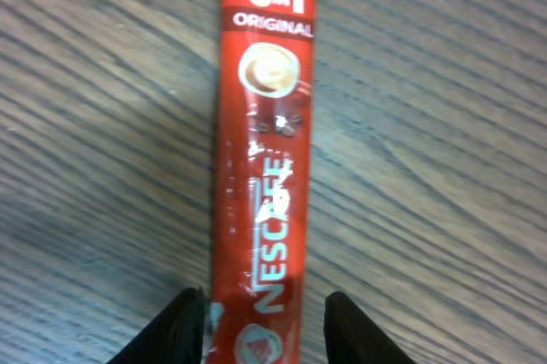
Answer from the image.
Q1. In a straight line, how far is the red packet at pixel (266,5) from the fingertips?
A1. The red packet at pixel (266,5) is 8.6 cm away.

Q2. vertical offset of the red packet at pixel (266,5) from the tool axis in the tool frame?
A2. The up/down offset of the red packet at pixel (266,5) from the tool axis, in the end effector's frame, is 7.3 cm up.

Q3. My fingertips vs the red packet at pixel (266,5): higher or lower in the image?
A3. In the image, the fingertips appear lower than the red packet at pixel (266,5).

